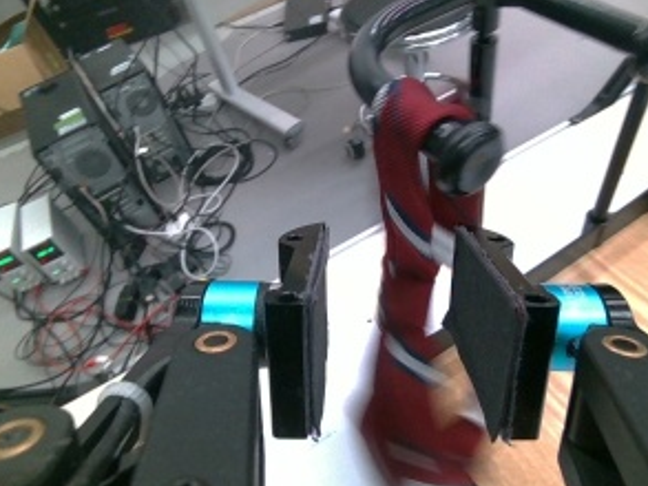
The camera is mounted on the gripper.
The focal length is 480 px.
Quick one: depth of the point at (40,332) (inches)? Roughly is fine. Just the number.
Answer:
50
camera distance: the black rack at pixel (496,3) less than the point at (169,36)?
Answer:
yep
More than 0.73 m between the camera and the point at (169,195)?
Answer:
yep
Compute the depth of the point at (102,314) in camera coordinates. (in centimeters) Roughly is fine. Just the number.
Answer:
126
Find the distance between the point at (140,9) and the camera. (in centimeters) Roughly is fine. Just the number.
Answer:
228
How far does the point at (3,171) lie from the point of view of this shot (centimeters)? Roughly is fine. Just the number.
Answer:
185
